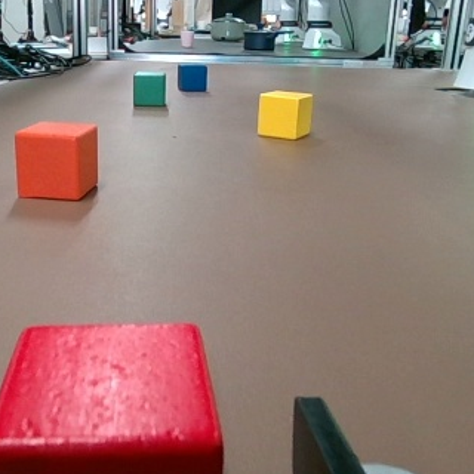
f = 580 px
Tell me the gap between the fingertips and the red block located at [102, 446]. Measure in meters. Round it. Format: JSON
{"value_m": 0.05}
